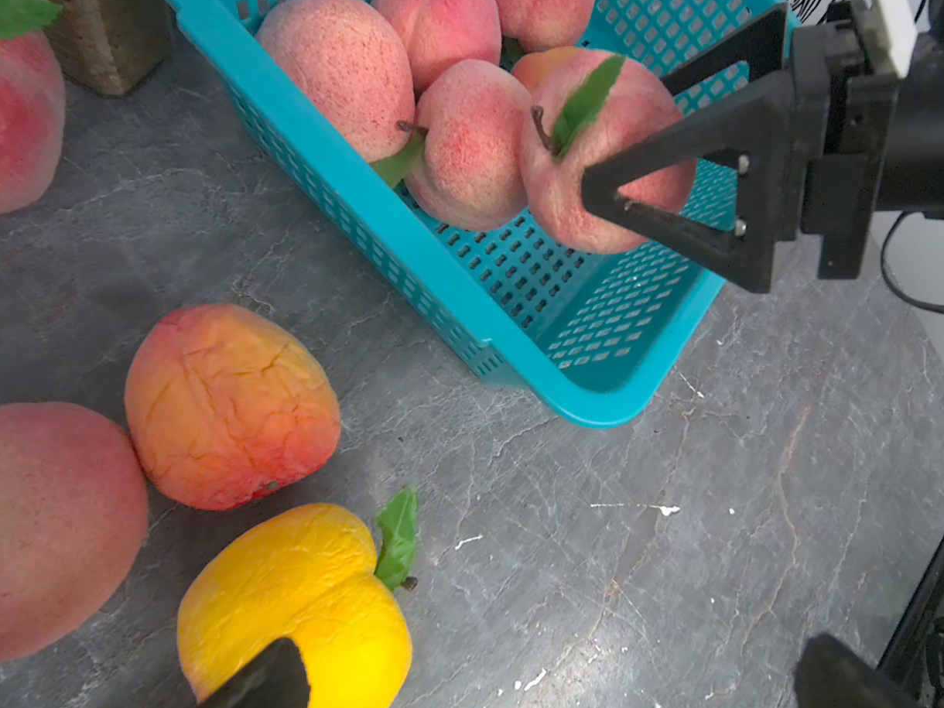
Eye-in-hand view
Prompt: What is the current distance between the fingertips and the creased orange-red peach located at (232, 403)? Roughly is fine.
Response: About 0.14 m straight-line.

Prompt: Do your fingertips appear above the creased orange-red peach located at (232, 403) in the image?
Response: No.

